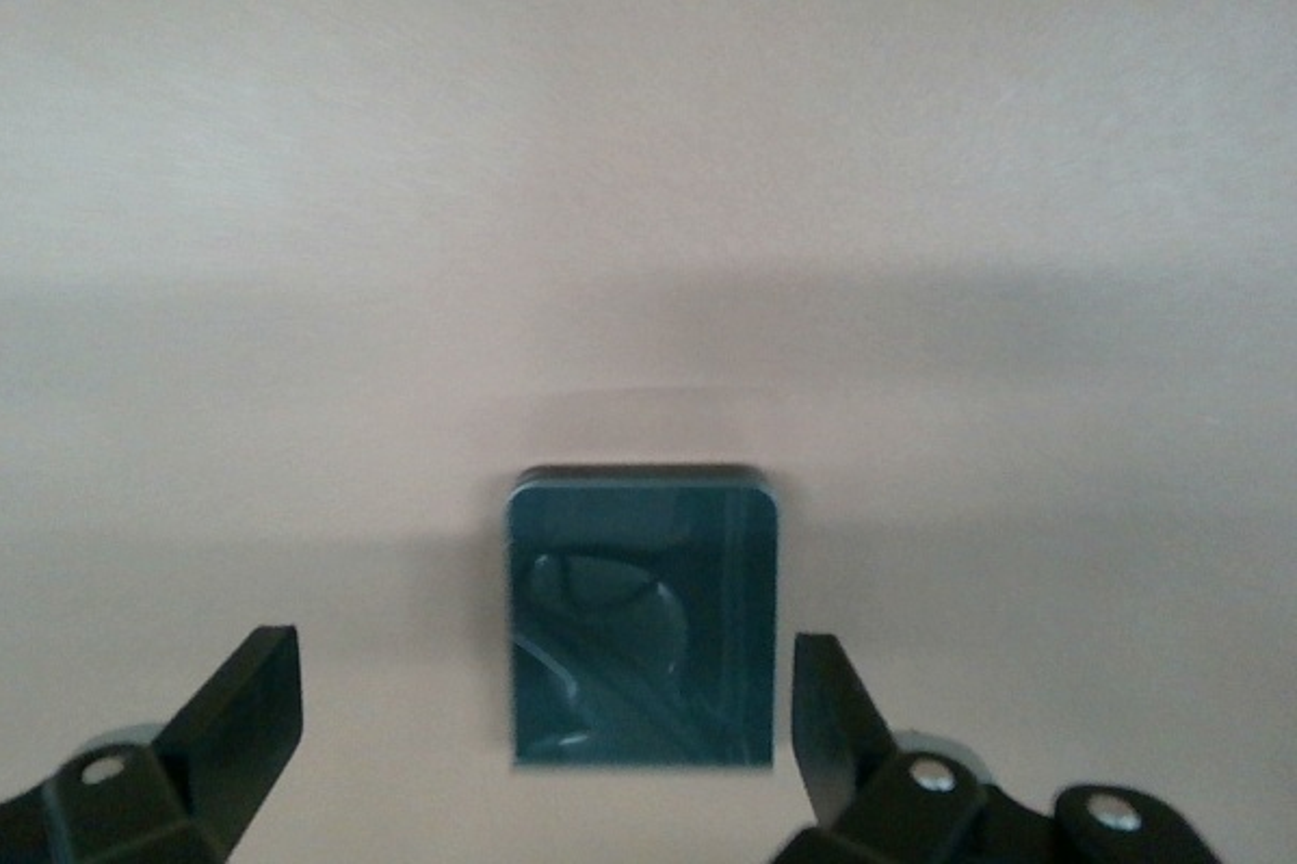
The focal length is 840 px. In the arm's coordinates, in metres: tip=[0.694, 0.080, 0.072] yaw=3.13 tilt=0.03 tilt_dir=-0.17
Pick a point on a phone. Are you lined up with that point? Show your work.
Phone: pixel (646, 616)
Where the gripper would land: (575, 541)
Gap right in the image ~ 0.019 m
Gap up in the image ~ -0.021 m
Image right, in the arm's axes = (cos(yaw), sin(yaw)) = (cos(3.13), sin(3.13)) = (-1.000, 0.012)
Image up, in the arm's axes = (-sin(yaw), cos(yaw)) = (-0.012, -1.000)
Move = gap right * image right + gap up * image up = 0.019 * (-1.000, 0.012) + (-0.021) * (-0.012, -1.000) = (-0.019, 0.021) m
Target = tip + move = (0.694, 0.080) + (-0.019, 0.021) = (0.675, 0.101) m
Length of the move = sqrt((-0.019)**2 + 0.021**2) = 0.028 m
Lined up (within 0.02 m)? 0.028 >= 0.02, so no
